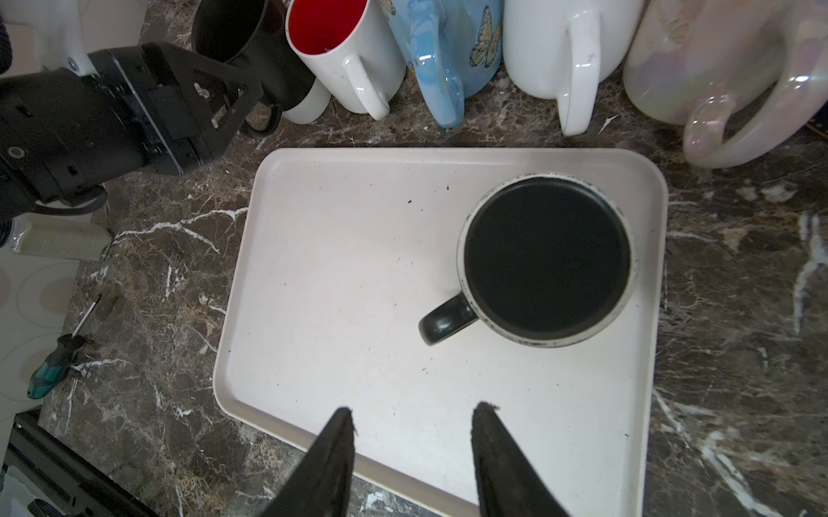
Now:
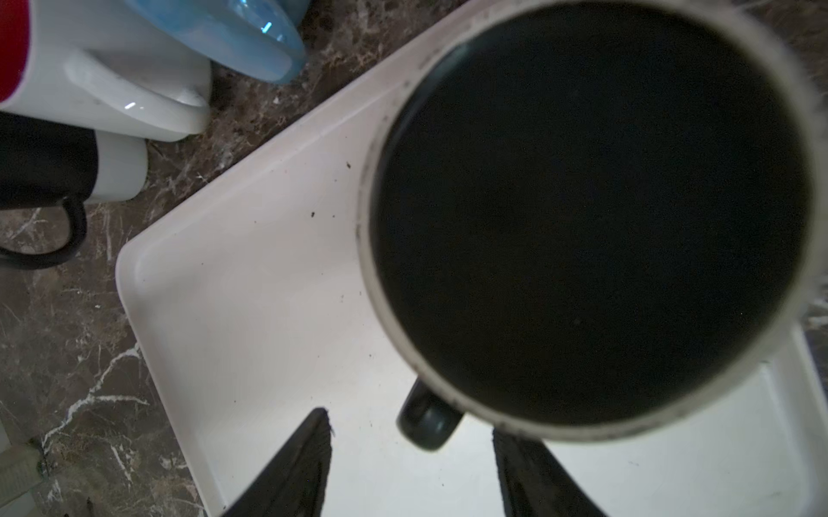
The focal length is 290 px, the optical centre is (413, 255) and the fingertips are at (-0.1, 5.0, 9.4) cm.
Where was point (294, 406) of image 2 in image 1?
[322, 310]
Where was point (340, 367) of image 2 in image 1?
[370, 301]
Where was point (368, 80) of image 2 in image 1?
[486, 152]
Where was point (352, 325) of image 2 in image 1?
[394, 279]
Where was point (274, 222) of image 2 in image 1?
[382, 192]
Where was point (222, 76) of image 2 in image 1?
[401, 95]
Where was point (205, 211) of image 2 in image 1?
[343, 159]
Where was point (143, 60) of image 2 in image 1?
[375, 70]
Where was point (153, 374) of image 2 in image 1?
[244, 236]
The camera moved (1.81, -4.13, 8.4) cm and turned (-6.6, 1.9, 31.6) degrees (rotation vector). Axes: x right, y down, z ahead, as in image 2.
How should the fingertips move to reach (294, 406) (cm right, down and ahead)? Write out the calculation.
Same point in image 1: (322, 310)
Lens distortion: small
With the camera's turn undone = (322, 310) rotated by (6.6, -1.9, -31.6) degrees = (347, 319)
Shift in y = 319 − 406 = -87 px
Pixels from centre = 319 − 255 = 64 px
Depth = (focal length × move down − pixels from centre × move ahead) ÷ shift = (290 × (-4.13) − 64 × 8.4) ÷ (-87) = (-1197.7 − 537.6) ÷ (-87) = -1735.3 ÷ (-87) = 19.9 cm
Right of the camera ≈ -8.3 cm
Down from the camera ≈ 9.8 cm
From the fingertips = (right, down, depth) − fingertips = (-8.3, 9.8, 19.9) − (-0.1, 5.0, 9.4) = (-8.2, 4.8, 10.5) cm
Would closing now pinch that exact spot? no
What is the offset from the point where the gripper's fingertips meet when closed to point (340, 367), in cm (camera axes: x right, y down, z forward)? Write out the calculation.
Same point in image 1: (370, 301)
Lens distortion: small
With the camera's turn undone = (370, 301) rotated by (6.6, -1.9, -31.6) degrees = (383, 287)
Shift in y = 287 − 367 = -80 px
Pixels from centre = 287 − 255 = 32 px
Depth = (focal length × move down − pixels from centre × move ahead) ÷ shift = (290 × (-4.13) − 32 × 8.4) ÷ (-80) = (-1197.7 − 268.8) ÷ (-80) = -1466.5 ÷ (-80) = 18.3 cm
Right of the camera ≈ -4.7 cm
Down from the camera ≈ 6.6 cm
From the fingertips = (right, down, depth) − fingertips = (-4.7, 6.6, 18.3) − (-0.1, 5.0, 9.4) = (-4.6, 1.6, 8.9) cm
Would closing now pinch that exact spot? no
